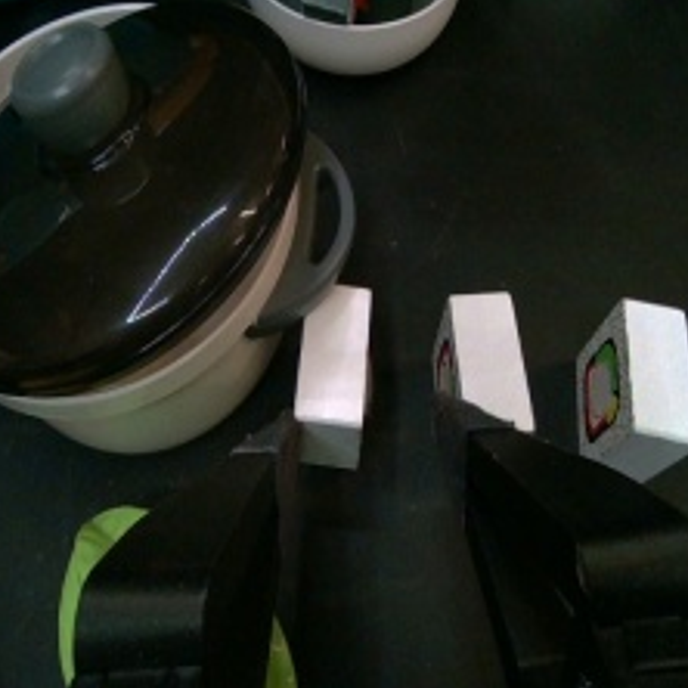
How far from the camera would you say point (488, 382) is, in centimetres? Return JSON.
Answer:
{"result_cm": 14.8}
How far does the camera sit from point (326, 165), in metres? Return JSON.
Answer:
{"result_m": 0.158}
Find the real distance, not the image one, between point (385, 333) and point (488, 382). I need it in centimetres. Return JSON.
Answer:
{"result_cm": 5.3}
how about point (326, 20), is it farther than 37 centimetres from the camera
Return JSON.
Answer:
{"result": false}
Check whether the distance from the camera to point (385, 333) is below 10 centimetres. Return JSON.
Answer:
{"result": false}
